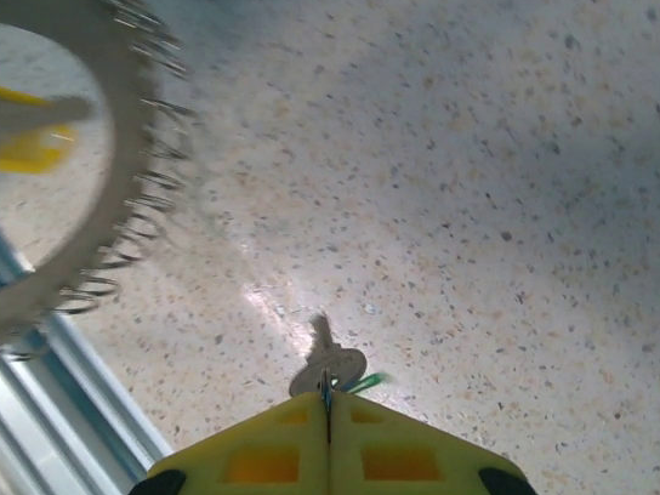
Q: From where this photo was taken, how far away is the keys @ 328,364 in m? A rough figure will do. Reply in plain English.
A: That's 0.21 m.
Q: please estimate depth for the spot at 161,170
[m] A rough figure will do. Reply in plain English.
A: That's 0.23 m.
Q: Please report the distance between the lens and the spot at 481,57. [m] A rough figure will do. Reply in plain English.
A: Around 0.18 m.
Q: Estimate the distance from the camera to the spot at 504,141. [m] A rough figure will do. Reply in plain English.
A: About 0.18 m from the camera.
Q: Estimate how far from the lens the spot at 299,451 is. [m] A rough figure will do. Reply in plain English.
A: 0.07 m or so.
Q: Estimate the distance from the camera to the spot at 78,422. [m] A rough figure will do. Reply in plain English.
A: Maybe 0.26 m.
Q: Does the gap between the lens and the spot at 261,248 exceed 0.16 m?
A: Yes.
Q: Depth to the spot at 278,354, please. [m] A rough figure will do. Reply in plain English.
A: Looks like 0.22 m.
